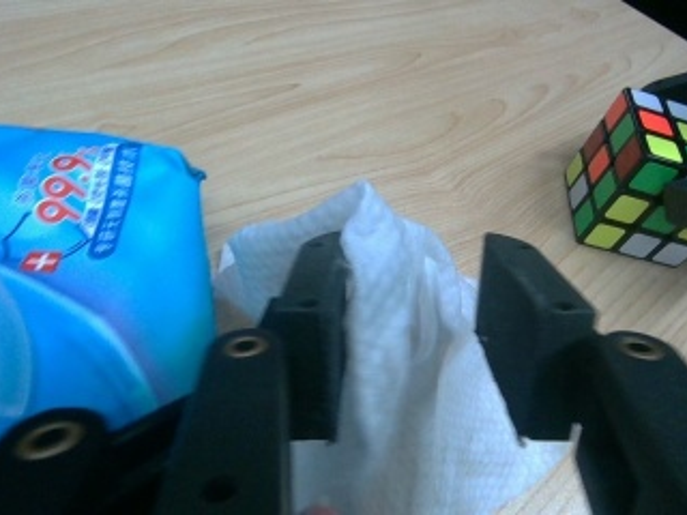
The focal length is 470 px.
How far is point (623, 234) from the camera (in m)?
0.22
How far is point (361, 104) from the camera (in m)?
0.27
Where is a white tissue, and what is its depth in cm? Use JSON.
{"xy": [396, 471], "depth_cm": 9.2}
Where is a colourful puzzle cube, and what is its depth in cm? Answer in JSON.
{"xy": [658, 142], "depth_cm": 19.8}
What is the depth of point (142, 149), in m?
0.13
